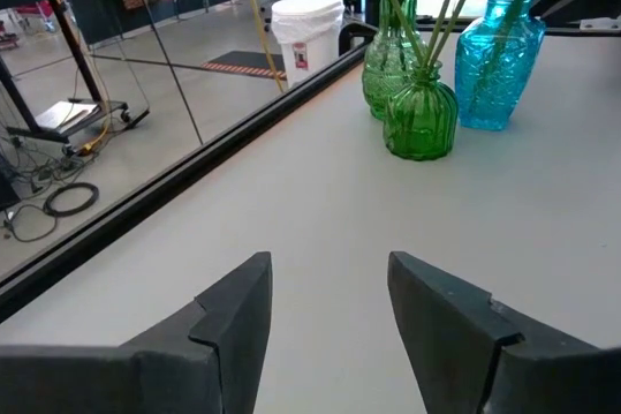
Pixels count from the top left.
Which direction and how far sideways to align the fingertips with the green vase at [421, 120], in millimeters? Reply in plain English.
The off-center distance of the green vase at [421, 120] from the gripper centerline is 102 mm to the right.

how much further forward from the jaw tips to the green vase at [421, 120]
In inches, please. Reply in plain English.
The approach depth from the fingertips to the green vase at [421, 120] is about 9.8 in.

